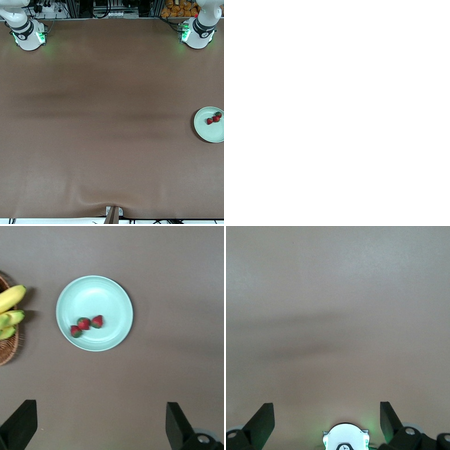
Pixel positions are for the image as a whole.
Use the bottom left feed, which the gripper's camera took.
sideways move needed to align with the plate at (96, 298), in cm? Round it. left: 4 centimetres
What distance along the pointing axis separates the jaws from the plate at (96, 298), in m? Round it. around 0.43 metres
